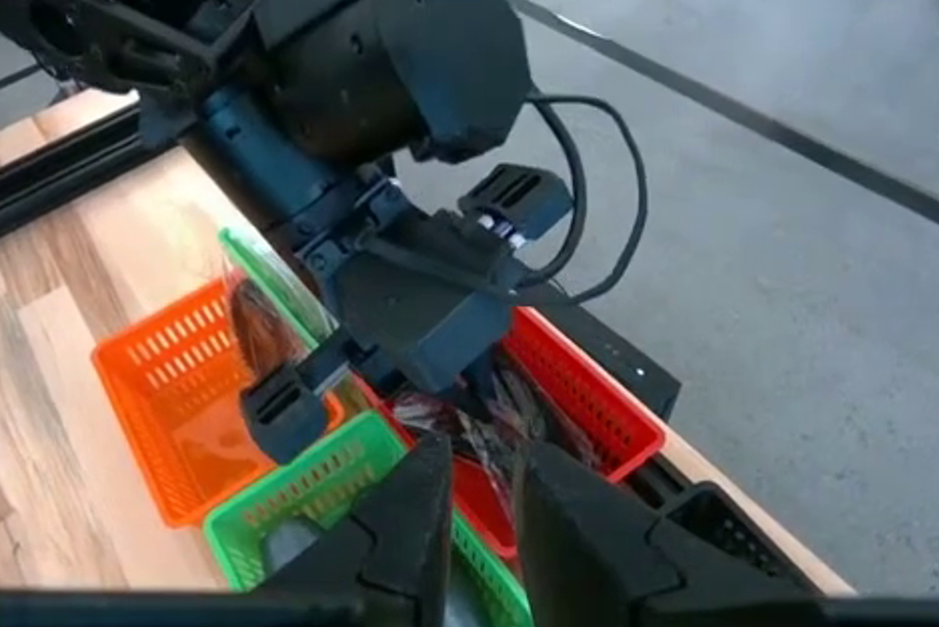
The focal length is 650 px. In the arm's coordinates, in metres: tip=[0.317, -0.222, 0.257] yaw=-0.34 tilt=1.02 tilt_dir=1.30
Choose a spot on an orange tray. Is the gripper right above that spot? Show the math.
Orange tray: at (173, 369)
Where the gripper would land: below the image
Gap right in the image ≈ -0.216 m
Gap up in the image ≈ 0.214 m
Image right, in the arm's axes = (cos(yaw), sin(yaw)) = (cos(-0.34), sin(-0.34)) = (0.943, -0.333)
Image up, in the arm's axes = (-sin(yaw), cos(yaw)) = (0.333, 0.943)
Move = gap right × image right + gap up × image up = -0.216 × (0.943, -0.333) + 0.214 × (0.333, 0.943) = (-0.132, 0.274) m
Goal = tip + move = (0.317, -0.222) + (-0.132, 0.274) = (0.185, 0.052) m
Distance to move = √((-0.132)² + 0.274²) = 0.304 m
Lined up (within 0.02 m)? 0.304 ≥ 0.02, so no
